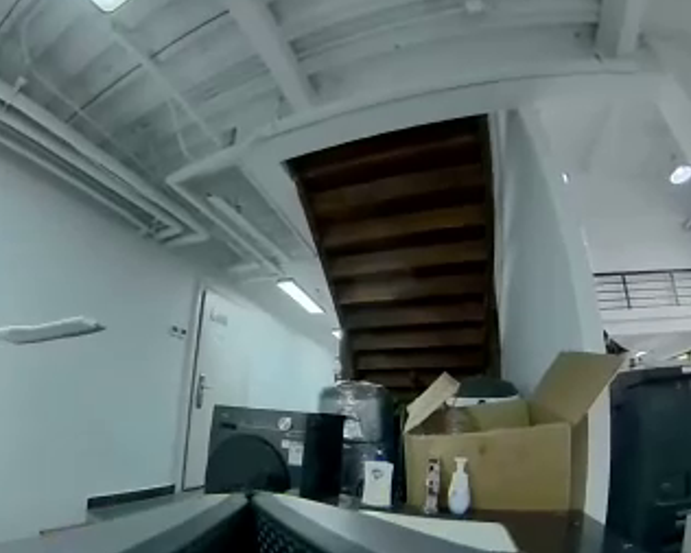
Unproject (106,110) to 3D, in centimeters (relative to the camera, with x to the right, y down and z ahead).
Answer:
(-143.5, -114.7, 170.1)

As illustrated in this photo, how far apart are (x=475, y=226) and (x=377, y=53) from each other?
48.32 inches

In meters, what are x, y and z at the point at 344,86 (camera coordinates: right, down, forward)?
(0.032, -1.071, 1.828)

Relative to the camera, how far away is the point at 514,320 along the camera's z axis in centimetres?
241.2

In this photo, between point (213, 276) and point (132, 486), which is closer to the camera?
point (132, 486)

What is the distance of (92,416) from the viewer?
167.0cm

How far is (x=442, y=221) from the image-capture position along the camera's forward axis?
233.2 centimetres

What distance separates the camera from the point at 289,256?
3.251 m

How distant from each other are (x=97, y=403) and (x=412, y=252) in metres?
2.532

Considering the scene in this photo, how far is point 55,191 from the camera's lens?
170.7cm

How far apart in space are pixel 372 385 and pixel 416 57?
202.9 centimetres

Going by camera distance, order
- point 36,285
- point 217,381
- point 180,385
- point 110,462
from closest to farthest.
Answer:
point 36,285
point 110,462
point 180,385
point 217,381

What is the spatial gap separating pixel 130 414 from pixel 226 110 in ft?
7.418

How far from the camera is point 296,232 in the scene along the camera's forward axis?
284.7 cm

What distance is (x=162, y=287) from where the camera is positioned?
100.67 inches

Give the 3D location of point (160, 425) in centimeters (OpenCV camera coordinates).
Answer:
(-149.0, 121.0, 223.7)

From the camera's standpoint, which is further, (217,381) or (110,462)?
(217,381)

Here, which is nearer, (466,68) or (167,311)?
(466,68)

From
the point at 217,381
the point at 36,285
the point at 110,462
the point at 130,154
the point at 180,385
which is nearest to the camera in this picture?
the point at 36,285

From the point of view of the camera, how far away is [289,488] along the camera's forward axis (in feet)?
4.188

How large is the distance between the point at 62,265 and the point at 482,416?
2.612 meters

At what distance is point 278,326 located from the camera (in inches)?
175.97

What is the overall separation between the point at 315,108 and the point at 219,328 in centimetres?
236.7
